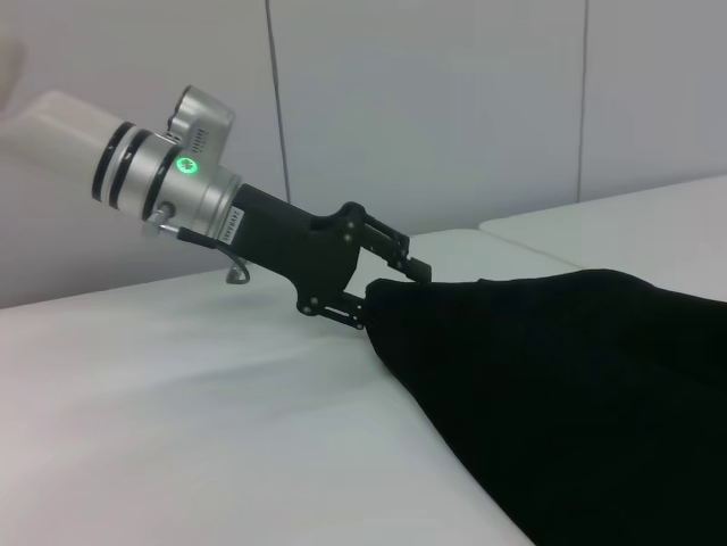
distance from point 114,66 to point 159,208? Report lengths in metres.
Approximately 0.323 m.
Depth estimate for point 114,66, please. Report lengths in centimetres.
The camera is 70.0 cm from point 114,66.
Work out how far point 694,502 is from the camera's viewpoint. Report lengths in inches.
12.9 in or so.
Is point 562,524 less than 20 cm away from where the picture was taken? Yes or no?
no
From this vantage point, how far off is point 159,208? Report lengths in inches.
The depth is 17.8 in.
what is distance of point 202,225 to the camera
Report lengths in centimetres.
Around 46.1 cm.
